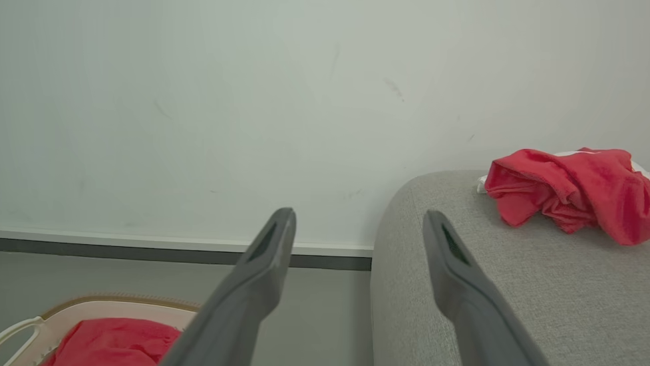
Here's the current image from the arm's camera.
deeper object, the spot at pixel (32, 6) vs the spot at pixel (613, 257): the spot at pixel (32, 6)
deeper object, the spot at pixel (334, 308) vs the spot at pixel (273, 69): the spot at pixel (334, 308)
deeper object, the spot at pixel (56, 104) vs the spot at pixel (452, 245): the spot at pixel (56, 104)
